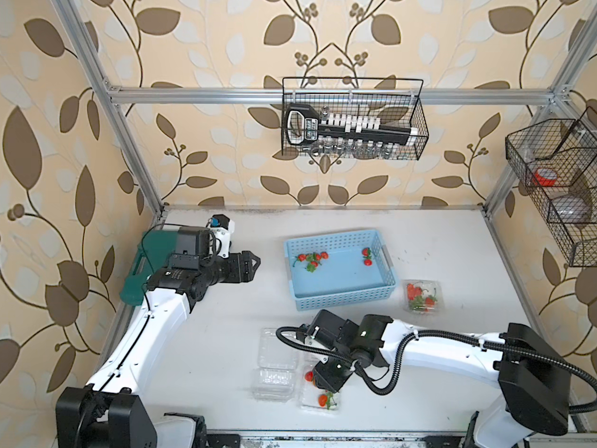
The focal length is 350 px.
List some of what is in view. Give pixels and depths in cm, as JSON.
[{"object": "black white tool set", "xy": [329, 135], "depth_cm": 88.0}, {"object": "red tape roll", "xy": [546, 177], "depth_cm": 82.8}]
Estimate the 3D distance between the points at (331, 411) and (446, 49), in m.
0.918
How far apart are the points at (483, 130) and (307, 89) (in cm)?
53.8
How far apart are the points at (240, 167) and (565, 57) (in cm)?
93.0
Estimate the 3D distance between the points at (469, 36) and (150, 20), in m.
0.761
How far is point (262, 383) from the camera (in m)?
0.861
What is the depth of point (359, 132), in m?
0.839
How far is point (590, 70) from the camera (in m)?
0.859
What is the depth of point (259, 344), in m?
0.908
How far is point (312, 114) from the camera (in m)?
0.825
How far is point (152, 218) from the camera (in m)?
1.279
